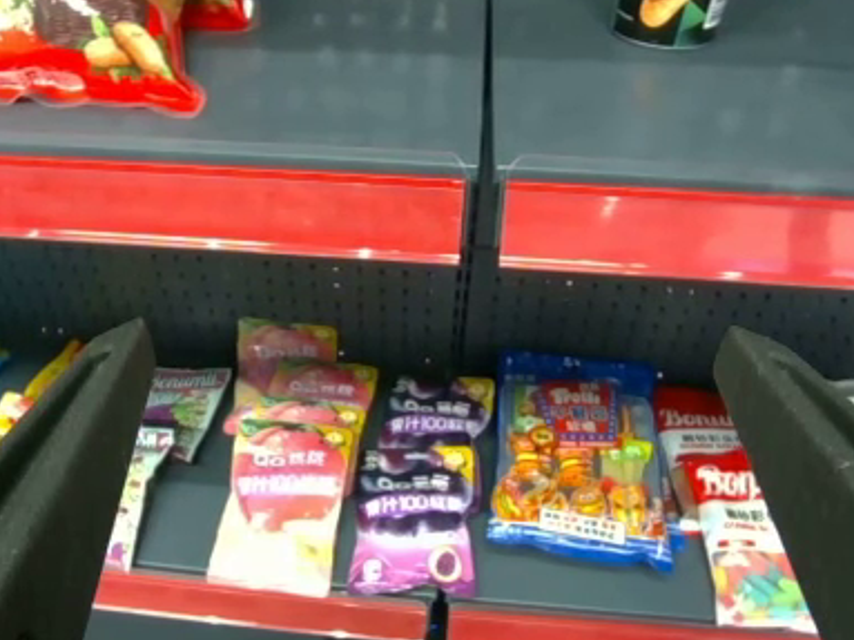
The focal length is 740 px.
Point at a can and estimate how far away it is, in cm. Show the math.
Pixel: (670, 12)
Edges: (616, 8), (723, 8)
Span in pixels = 723 - 616 = 107 px
Real span ≈ 6.1 cm
Depth = focal length · real span / span in pixels = 740 · 6.1 / 107 = 42.2 cm
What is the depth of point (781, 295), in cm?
73.8
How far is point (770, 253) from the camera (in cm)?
33.7
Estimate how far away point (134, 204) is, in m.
0.36
